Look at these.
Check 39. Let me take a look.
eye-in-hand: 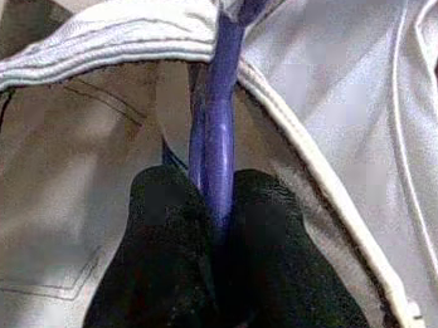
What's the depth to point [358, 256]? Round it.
0.09 meters
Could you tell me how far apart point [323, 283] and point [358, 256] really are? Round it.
0.03 meters
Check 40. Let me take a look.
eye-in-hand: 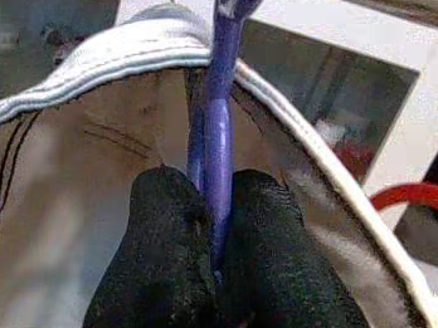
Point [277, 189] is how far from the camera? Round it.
0.08 meters
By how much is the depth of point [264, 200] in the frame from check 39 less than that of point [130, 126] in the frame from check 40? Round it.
0.06 meters
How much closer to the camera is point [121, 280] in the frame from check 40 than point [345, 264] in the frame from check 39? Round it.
0.03 meters
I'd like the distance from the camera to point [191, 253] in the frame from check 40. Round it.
0.07 meters
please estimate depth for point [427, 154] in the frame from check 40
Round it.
0.64 meters
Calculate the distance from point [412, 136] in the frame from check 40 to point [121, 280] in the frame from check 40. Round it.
0.62 meters
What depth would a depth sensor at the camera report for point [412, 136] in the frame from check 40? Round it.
0.63 meters
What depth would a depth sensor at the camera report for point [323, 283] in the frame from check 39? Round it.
0.07 meters
